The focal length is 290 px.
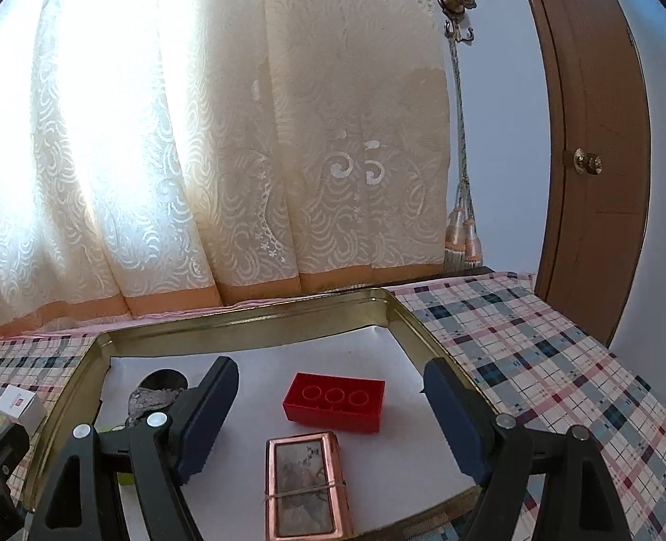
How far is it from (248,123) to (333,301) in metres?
0.204

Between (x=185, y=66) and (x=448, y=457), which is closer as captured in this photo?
(x=448, y=457)

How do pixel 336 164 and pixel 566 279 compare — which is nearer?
pixel 336 164

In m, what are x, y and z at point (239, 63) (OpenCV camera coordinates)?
(-0.097, -0.220, 0.236)

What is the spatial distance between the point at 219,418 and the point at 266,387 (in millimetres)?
147

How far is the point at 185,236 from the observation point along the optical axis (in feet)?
0.988

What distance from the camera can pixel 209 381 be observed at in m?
0.086

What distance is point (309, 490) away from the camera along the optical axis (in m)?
0.116

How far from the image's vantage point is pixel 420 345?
214mm

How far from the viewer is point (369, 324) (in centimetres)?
27.8

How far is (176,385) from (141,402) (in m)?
0.039

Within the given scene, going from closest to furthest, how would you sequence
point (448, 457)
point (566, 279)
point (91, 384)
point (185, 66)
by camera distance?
point (448, 457) < point (91, 384) < point (185, 66) < point (566, 279)

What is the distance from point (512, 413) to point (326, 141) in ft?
1.015

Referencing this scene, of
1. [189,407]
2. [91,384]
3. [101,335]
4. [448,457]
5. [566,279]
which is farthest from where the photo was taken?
[566,279]

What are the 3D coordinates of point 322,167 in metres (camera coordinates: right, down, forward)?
(-0.011, -0.113, 0.303)

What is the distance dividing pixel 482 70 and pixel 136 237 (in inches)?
22.36

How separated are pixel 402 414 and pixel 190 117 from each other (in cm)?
35.5

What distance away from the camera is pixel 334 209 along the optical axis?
328 millimetres

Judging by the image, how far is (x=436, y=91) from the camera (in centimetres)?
28.6

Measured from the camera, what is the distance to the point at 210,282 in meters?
0.339

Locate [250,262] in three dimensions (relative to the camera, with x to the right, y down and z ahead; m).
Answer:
(-0.098, -0.010, 0.337)

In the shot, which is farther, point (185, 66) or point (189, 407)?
point (185, 66)

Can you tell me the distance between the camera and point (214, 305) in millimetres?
350
